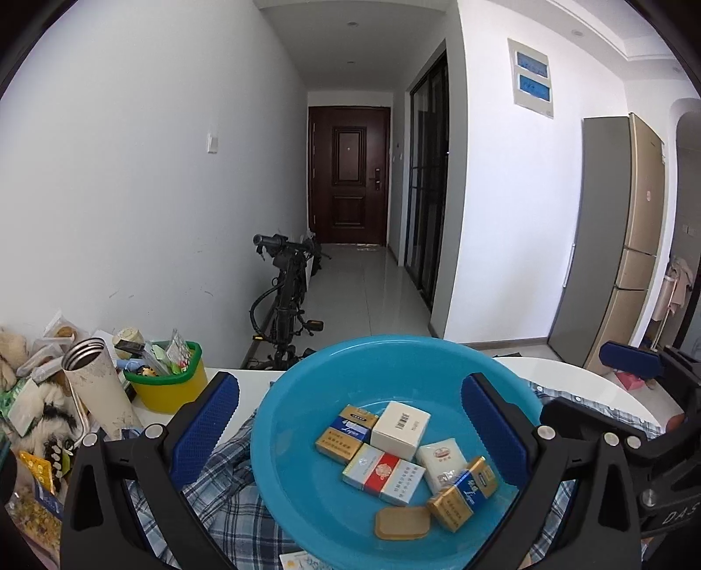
| the plaid shirt located at (218,487) distance from viewpoint | 22.7 cm |
| nearer the camera, the red-and-white pack located at (384,473) or the blue plastic basin located at (306,386) | the red-and-white pack |
| more distant of the gold-and-blue pack located at (464,493) / the white box located at (400,429) | the white box |
| depth to the folded bike located at (287,303) | 108.8 cm |
| depth to point (378,65) | 220.1 cm |
| estimated depth of point (384,191) | 384.6 cm |
| distance from camera to point (378,280) | 295.9 cm |
